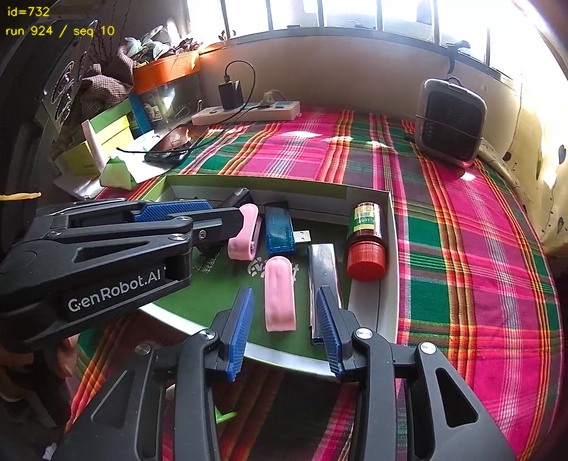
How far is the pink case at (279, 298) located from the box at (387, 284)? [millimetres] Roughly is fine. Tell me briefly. Around 72 mm.
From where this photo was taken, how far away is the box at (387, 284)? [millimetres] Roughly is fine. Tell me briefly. It's roughly 132 mm from the lens.
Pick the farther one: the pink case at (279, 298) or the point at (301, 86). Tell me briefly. My answer is the point at (301, 86).
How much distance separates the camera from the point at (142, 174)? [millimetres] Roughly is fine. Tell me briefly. It's about 270 mm away.
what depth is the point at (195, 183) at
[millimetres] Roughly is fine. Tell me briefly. 223 mm from the camera.
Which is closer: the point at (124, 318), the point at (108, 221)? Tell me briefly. It's the point at (108, 221).
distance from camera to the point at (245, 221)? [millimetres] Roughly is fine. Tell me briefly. Roughly 173 mm.
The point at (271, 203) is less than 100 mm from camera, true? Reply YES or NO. NO
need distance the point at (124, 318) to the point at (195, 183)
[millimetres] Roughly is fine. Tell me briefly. Best guess: 158 mm.
